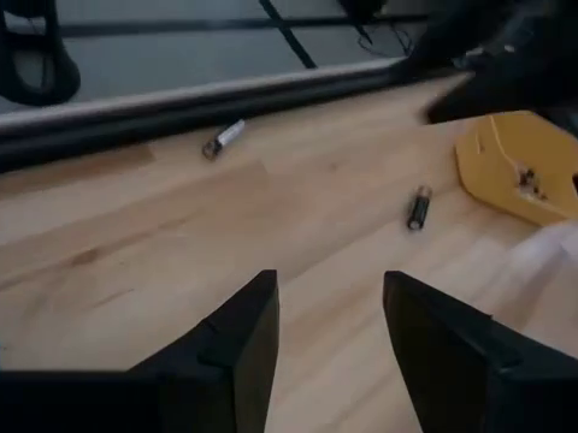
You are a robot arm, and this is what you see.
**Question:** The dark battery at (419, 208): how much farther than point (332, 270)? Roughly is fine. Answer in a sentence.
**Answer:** Behind point (332, 270), at a greater camera distance, sits the dark battery at (419, 208), by 0.06 m.

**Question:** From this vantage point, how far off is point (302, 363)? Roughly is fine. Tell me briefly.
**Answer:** The picture puts point (302, 363) at a depth of 0.24 m.

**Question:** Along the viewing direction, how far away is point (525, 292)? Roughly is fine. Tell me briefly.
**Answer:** The depth of point (525, 292) is 0.37 m.

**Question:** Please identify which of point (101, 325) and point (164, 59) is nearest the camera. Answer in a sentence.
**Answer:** Of point (101, 325) and point (164, 59), the lower depth value goes to point (101, 325).

